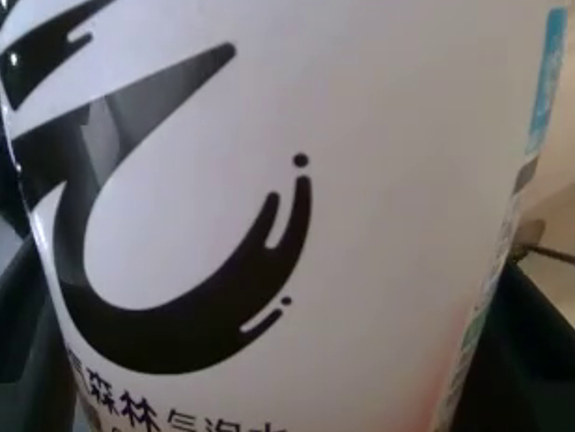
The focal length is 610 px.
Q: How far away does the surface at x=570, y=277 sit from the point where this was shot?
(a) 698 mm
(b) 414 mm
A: (b) 414 mm
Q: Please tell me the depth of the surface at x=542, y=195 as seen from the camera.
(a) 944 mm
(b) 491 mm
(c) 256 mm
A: (b) 491 mm
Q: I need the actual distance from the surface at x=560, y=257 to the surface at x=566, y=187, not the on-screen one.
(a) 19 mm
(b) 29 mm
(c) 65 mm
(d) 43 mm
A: (c) 65 mm
